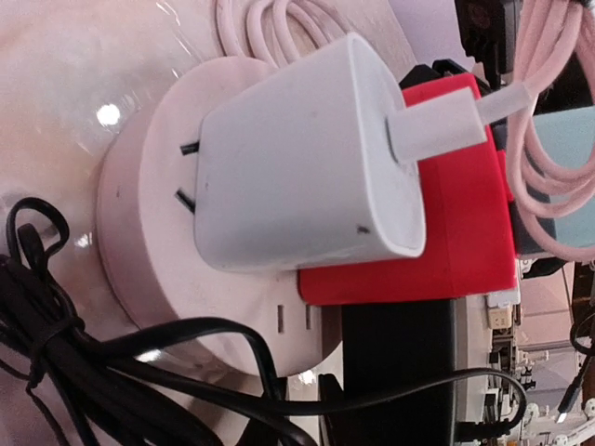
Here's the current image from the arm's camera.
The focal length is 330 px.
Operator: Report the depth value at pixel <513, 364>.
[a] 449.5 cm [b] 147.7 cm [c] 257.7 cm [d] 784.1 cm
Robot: c
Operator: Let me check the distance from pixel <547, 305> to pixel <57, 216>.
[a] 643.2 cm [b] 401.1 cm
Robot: b
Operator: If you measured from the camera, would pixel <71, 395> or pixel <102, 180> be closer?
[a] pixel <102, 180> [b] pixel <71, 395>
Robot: b
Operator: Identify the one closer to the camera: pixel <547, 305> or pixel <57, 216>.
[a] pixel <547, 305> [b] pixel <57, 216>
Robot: b
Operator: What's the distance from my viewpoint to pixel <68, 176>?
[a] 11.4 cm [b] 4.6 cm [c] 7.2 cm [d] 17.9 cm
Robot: c
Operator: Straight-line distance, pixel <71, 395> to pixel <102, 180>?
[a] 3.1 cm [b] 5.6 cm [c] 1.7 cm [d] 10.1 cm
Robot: b
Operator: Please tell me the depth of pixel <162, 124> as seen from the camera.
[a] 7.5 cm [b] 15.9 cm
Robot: a
